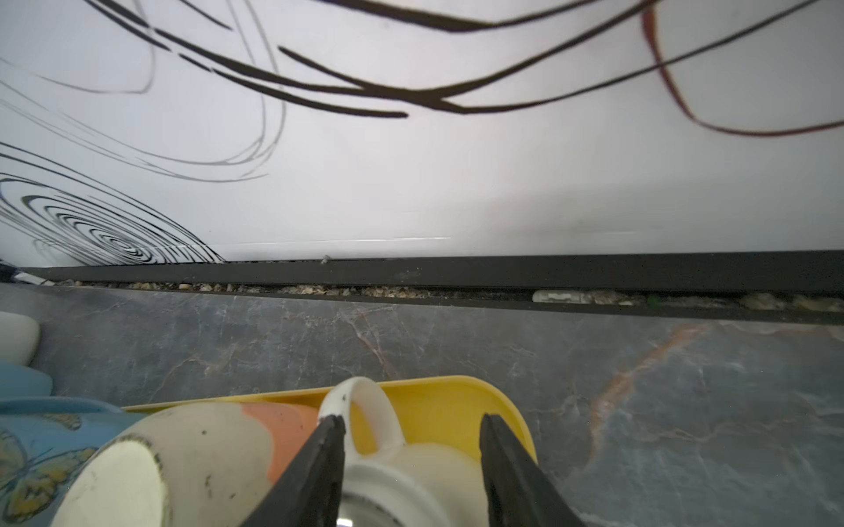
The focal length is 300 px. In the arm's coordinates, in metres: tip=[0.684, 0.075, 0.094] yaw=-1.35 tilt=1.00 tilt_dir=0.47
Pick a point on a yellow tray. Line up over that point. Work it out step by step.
Yellow tray: at (441, 407)
Spot straight below the gripper: (457, 429)
Error right in the picture ≈ -0.009 m
Error up in the picture ≈ 0.010 m
Picture right, in the arm's axes = (cos(yaw), sin(yaw)) = (cos(-1.35), sin(-1.35)) = (0.219, -0.976)
Picture up, in the arm's axes = (-sin(yaw), cos(yaw)) = (0.976, 0.219)
Move = error right × picture right + error up × picture up = -0.009 × (0.219, -0.976) + 0.010 × (0.976, 0.219) = (0.008, 0.011) m
Target = tip + move = (0.684, 0.075) + (0.008, 0.011) = (0.692, 0.086) m
Distance to move = √(0.008² + 0.011²) = 0.014 m
Lined up already (within 0.02 m)? 0.014 < 0.02, so yes
